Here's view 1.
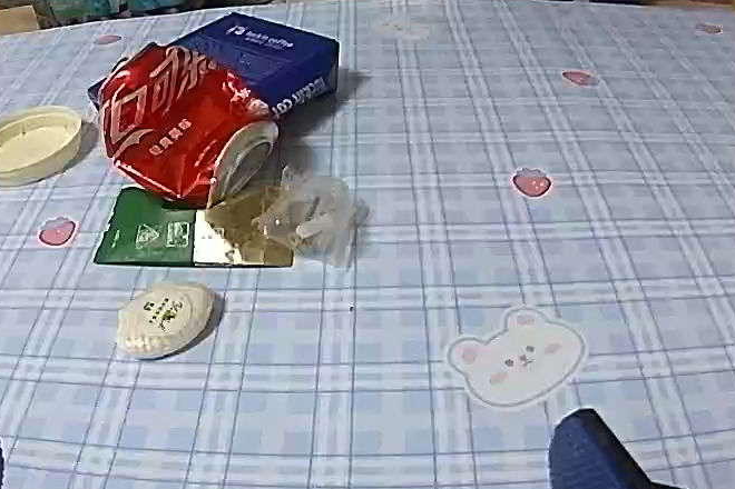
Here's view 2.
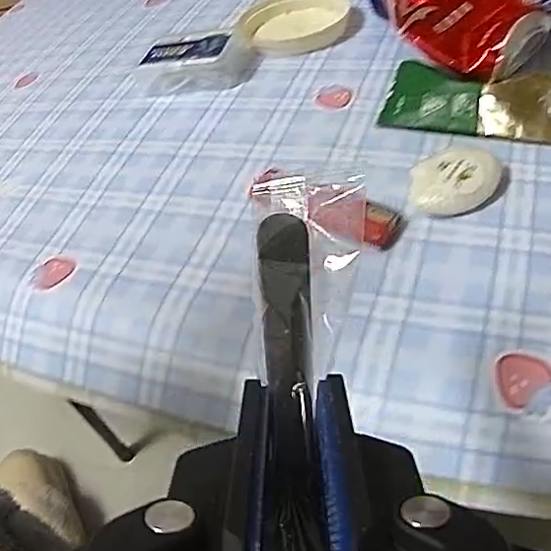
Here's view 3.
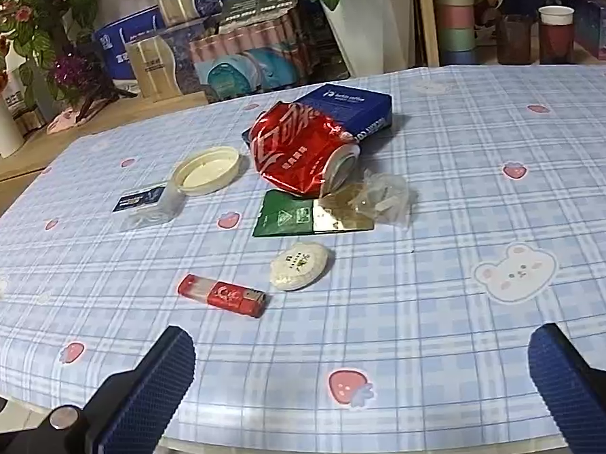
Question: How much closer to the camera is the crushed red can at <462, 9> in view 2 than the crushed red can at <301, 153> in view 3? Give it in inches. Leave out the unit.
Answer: 2.2

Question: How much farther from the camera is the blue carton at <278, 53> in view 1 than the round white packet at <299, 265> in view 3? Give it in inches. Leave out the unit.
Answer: 6.4

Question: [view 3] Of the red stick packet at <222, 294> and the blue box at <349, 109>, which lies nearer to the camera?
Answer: red stick packet

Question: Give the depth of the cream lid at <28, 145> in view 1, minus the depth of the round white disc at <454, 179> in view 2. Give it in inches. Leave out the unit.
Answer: 8.5

